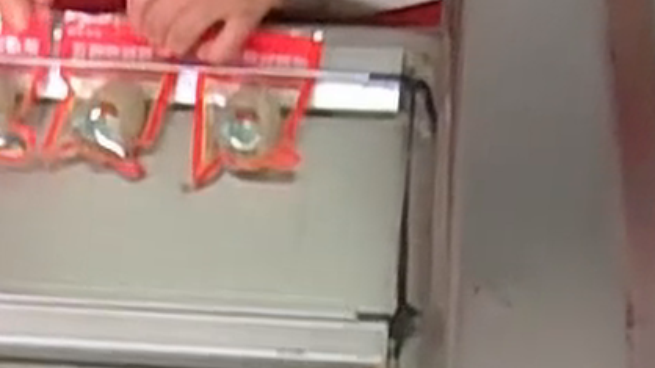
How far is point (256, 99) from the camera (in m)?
0.92
